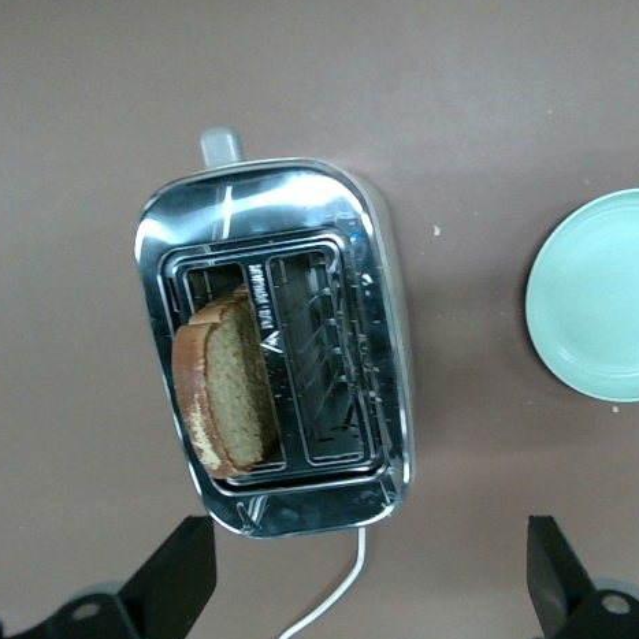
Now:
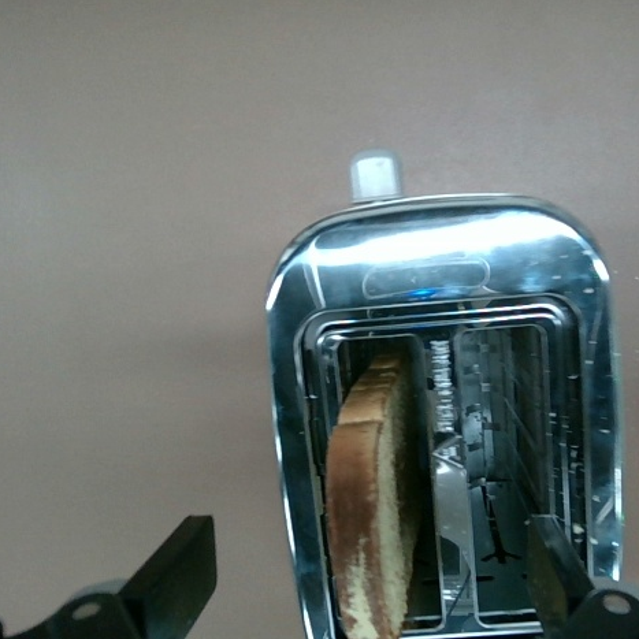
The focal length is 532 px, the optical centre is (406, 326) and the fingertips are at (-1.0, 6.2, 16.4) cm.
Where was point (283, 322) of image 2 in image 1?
[147, 258]
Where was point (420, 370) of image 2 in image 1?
[247, 287]
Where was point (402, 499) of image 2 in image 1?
[251, 382]
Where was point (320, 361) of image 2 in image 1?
[178, 285]
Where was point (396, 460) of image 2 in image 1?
[241, 353]
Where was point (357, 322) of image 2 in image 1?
[201, 255]
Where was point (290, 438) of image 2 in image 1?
[162, 340]
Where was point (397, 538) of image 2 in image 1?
[247, 407]
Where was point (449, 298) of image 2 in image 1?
[257, 235]
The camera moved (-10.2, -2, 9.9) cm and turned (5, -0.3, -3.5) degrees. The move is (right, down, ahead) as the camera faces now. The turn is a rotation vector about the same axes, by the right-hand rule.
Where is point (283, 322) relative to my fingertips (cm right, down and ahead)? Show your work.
Match in image 1: (147, 258)
Lens distortion: small
Without the rotation = (147, 258) rotated by (-5, 0.3, 3.5) degrees = (156, 289)
Parallax in x = 156 - 283 = -127 px
Pixels from centre = 156 - 406 = -250 px
Depth = (focal length * move right - pixels from centre * move ahead) / parallax = (532 * (-10.2) - (-250) * 9.9) / (-127) = (-5426.4 - (-2475)) / (-127) = -2951.4 / (-127) = 23.2 cm
Right of the camera = (x - centre x) * depth / focal length = (283 - 406) * 23.2 / 532 = -5.4 cm
Down from the camera = (y - centre y) * depth / focal length = (322 - 326) * 23.2 / 532 = -0.2 cm
From the fingertips = (right, down, depth) - fingertips = (-5.4, -0.2, 23.2) - (-1.0, 6.2, 16.4) = (-4.4, -6.4, 6.8) cm
Between the fingers? no
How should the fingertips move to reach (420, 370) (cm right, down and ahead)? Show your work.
Match in image 1: (247, 287)
Lens distortion: small
Without the rotation = (247, 287) rotated by (-5, 0.3, 3.5) degrees = (252, 324)
Parallax in x = 252 - 420 = -168 px
Pixels from centre = 252 - 406 = -154 px
Depth = (focal length * move right - pixels from centre * move ahead) / parallax = (532 * (-10.2) - (-154) * 9.9) / (-168) = (-5426.4 - (-1524.6)) / (-168) = -3901.8 / (-168) = 23.2 cm
Right of the camera = (x - centre x) * depth / focal length = (420 - 406) * 23.2 / 532 = 0.6 cm
Down from the camera = (y - centre y) * depth / focal length = (370 - 326) * 23.2 / 532 = 1.9 cm
From the fingertips = (right, down, depth) - fingertips = (0.6, 1.9, 23.2) - (-1.0, 6.2, 16.4) = (1.6, -4.3, 6.8) cm
Between the fingers? no
